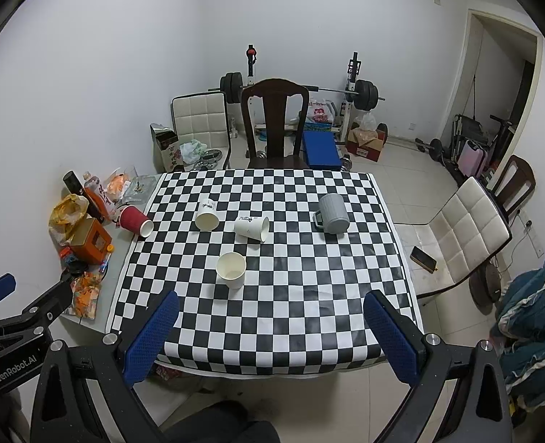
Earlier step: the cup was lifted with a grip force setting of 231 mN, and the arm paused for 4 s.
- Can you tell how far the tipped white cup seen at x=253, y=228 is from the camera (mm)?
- 603 millimetres.
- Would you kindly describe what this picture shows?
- A robot's gripper is over a table with a black-and-white checked cover and a few cups on it, in a room with chairs, gym equipment and assorted clutter.
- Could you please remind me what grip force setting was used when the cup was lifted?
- 231 mN
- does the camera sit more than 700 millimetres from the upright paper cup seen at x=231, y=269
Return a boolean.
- False
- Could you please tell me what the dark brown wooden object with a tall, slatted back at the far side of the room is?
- A wooden chair
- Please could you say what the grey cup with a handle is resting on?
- The grey cup is on the table with the checked cover.
